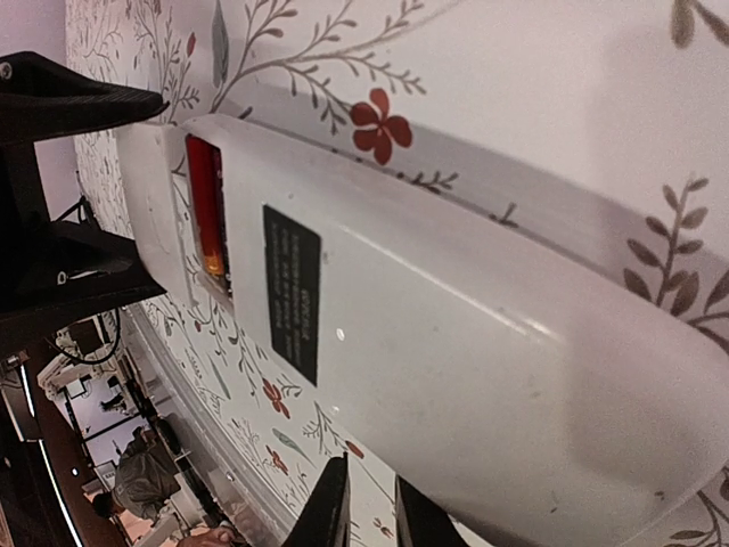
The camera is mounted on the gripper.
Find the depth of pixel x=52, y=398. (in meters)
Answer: 1.05
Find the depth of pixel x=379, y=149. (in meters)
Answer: 0.07
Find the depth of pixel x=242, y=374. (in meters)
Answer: 0.17
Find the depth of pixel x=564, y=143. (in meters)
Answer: 0.05
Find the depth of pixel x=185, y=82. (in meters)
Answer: 0.12
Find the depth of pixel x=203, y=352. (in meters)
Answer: 0.22
